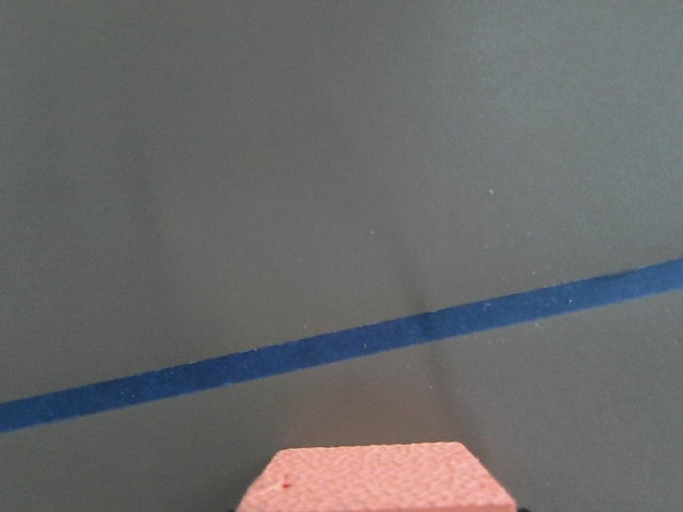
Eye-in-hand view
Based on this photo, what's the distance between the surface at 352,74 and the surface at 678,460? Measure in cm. 16.9
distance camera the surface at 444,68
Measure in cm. 18.1
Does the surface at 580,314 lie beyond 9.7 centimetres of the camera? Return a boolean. True
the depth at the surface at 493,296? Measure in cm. 16.7
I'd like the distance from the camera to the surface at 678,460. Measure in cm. 15.6
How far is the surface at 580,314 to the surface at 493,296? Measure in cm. 2.9
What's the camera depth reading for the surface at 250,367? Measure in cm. 16.6
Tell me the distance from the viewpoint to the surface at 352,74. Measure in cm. 18.2
